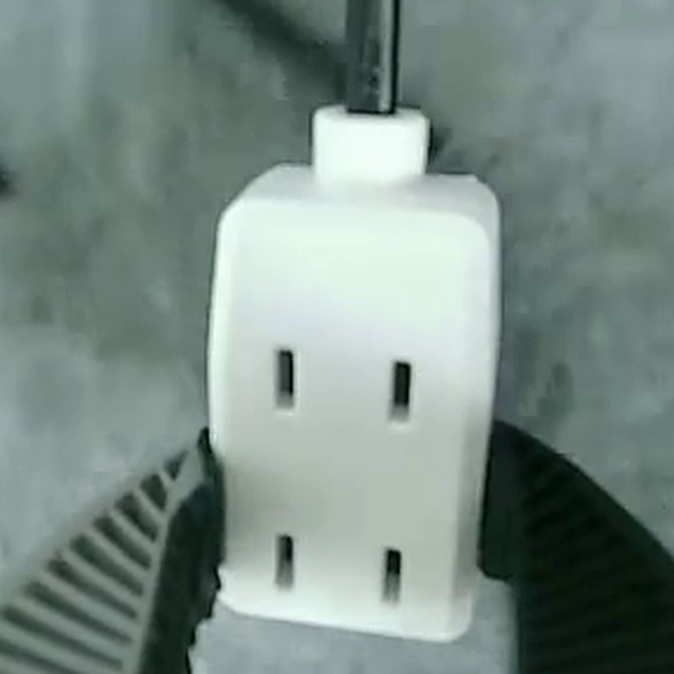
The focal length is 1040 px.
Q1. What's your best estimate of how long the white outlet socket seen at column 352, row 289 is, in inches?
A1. Approx. 2.2 inches.

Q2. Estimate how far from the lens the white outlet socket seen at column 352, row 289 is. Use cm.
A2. Approx. 10.5 centimeters.

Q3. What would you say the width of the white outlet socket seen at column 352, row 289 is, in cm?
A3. Approx. 3.0 centimeters.

